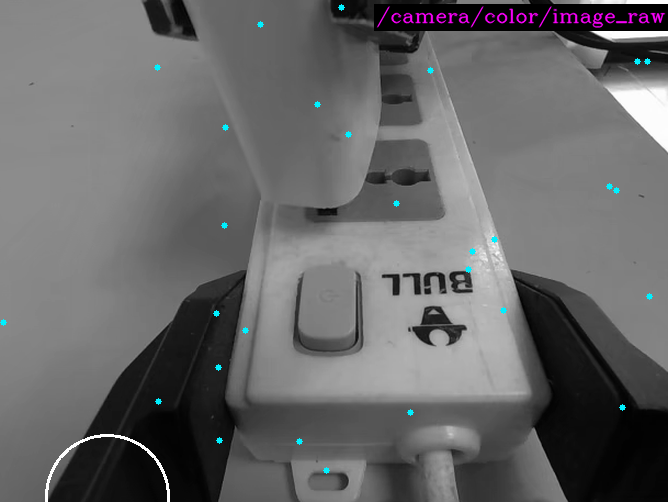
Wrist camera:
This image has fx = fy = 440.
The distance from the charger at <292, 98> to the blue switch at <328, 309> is 1.5 inches.
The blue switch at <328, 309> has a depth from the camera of 3.2 inches.
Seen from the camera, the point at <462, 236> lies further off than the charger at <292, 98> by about 1.1 inches.
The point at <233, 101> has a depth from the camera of 2.8 inches.
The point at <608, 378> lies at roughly 2.4 inches from the camera.
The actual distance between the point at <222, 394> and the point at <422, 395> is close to 1.3 inches.
